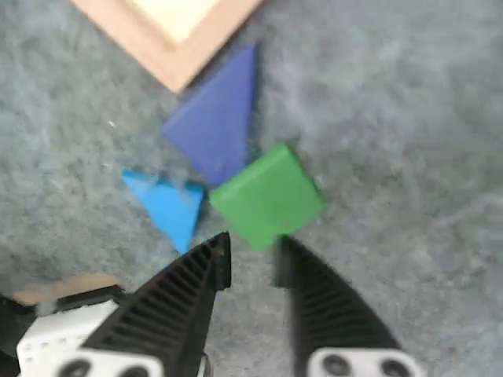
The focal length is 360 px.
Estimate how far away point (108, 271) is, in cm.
17.5
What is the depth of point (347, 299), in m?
0.094
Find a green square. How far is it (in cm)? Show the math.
Pixel: (267, 197)
Edges: (230, 226), (306, 174)
Span in pixels = √((306 − 230)² + (226 − 174)²) = 92 px
Actual span ≈ 3.7 cm
Depth = focal length × actual span / span in pixels = 360 × 3.7 / 92 = 14.5 cm
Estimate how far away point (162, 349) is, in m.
0.077
